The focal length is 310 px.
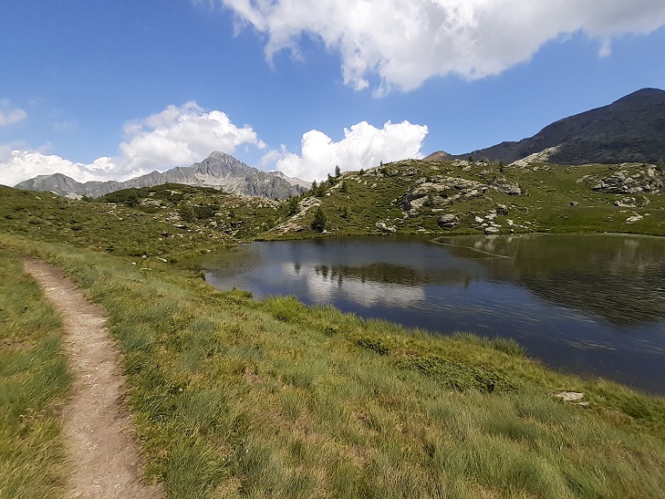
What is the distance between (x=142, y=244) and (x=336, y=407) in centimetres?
7172

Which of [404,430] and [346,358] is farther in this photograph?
[346,358]

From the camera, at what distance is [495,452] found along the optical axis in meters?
8.55

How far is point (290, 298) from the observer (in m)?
35.6

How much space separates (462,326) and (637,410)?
14534 mm

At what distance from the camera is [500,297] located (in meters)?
38.7

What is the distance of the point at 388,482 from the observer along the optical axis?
6.82 meters

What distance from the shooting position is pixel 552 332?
28.2 m

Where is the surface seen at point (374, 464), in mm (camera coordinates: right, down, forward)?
(1033, 5309, 7526)

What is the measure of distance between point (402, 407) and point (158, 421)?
8335mm

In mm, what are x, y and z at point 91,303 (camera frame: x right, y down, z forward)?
(-15038, 3409, 19072)

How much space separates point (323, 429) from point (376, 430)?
1832mm

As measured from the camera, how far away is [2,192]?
234ft

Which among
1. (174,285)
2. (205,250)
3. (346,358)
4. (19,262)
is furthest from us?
(205,250)

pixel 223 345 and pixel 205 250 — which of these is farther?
pixel 205 250

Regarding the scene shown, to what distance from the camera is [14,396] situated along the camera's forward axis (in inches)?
308

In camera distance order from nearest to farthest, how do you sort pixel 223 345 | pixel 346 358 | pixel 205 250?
pixel 223 345, pixel 346 358, pixel 205 250

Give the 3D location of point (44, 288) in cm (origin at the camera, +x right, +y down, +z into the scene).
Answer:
(-1932, 268, 2045)

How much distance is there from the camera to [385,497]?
6305mm

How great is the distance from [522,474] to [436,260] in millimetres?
59449

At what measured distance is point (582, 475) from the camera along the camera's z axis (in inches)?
316

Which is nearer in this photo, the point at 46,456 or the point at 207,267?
the point at 46,456

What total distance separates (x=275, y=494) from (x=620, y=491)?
8284 millimetres
